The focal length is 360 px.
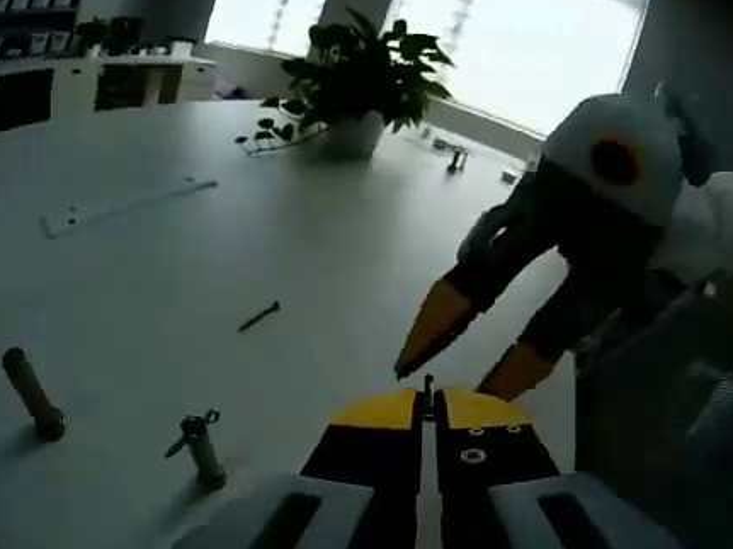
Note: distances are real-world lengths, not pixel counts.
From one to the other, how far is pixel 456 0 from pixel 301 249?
8.218 ft

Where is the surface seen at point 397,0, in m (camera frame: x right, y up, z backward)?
(0.151, 2.008, -2.101)

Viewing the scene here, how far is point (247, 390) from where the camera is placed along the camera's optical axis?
254 mm

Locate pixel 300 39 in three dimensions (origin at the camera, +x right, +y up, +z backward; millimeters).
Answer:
(-684, 2084, -2738)

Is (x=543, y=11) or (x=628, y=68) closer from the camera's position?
(x=628, y=68)

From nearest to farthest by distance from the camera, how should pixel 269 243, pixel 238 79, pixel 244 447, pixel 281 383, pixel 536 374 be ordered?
pixel 536 374, pixel 244 447, pixel 281 383, pixel 269 243, pixel 238 79

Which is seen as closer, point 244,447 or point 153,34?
point 244,447

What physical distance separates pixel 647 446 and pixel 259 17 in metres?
4.025

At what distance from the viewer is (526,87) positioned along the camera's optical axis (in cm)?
198.6

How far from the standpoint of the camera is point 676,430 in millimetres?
195

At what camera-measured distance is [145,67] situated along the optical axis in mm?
2708

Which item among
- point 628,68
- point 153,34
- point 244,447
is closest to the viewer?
point 244,447

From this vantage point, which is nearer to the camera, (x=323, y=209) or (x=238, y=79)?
(x=323, y=209)

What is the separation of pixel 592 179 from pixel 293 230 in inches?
15.46

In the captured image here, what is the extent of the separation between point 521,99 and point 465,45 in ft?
1.838

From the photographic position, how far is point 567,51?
175.1 centimetres

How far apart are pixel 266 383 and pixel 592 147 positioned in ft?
0.866

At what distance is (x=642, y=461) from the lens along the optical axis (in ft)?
0.685

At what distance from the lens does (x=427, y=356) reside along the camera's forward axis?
0.530 ft

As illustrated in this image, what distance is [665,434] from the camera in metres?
0.202

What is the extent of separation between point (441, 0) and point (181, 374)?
2.750 metres

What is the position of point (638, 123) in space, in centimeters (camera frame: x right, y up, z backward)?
(11.6, 6.3, -11.2)

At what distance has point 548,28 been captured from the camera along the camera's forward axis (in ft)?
5.701
